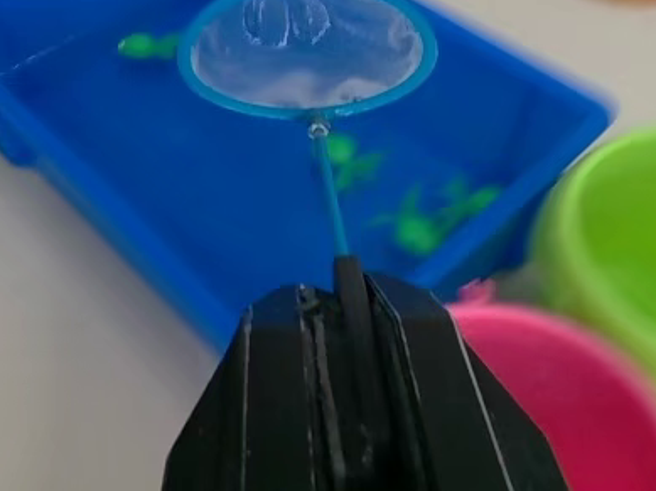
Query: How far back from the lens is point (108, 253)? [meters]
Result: About 0.326 meters
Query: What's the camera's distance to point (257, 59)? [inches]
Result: About 8.4 inches
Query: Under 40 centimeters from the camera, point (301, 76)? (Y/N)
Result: Y
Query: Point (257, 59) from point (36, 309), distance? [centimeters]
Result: About 17.8 centimeters
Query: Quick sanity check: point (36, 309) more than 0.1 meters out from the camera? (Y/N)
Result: Y
